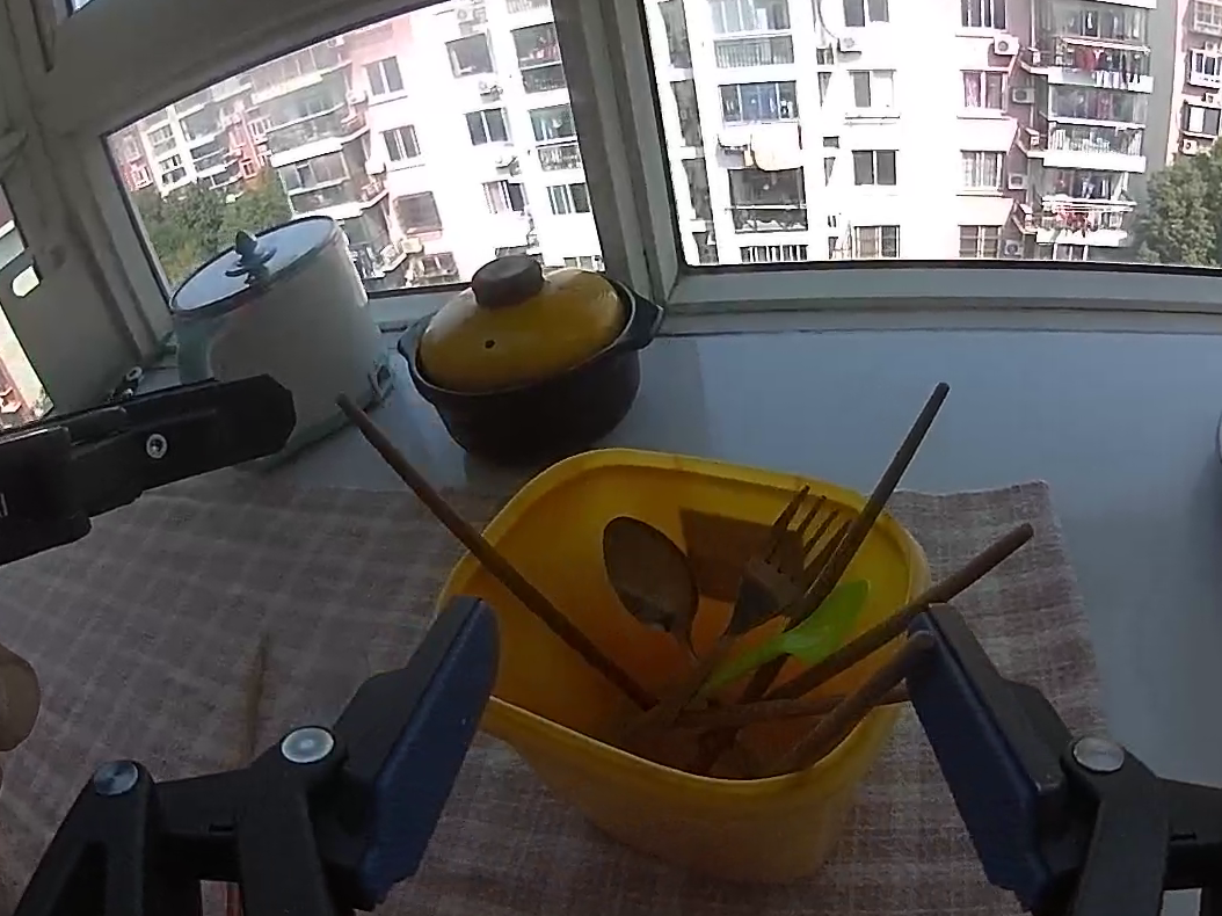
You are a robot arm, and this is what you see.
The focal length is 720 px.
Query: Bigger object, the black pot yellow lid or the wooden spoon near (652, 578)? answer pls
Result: The black pot yellow lid, I'd say.
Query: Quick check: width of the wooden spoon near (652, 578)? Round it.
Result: Around 3 centimetres across.
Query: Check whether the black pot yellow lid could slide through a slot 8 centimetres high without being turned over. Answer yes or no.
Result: No.
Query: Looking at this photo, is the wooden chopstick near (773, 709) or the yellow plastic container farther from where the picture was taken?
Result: It would be the yellow plastic container.
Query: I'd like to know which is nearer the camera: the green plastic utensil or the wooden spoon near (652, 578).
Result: The green plastic utensil, it seems.
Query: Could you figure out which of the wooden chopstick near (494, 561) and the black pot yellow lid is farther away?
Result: The black pot yellow lid is deeper.
